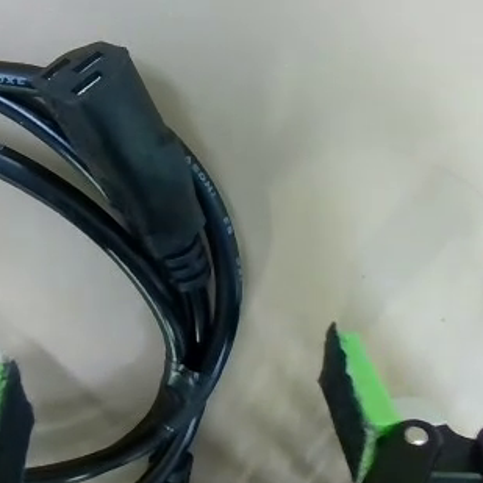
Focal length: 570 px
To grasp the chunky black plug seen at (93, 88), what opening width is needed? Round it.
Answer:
Roughly 2 cm.
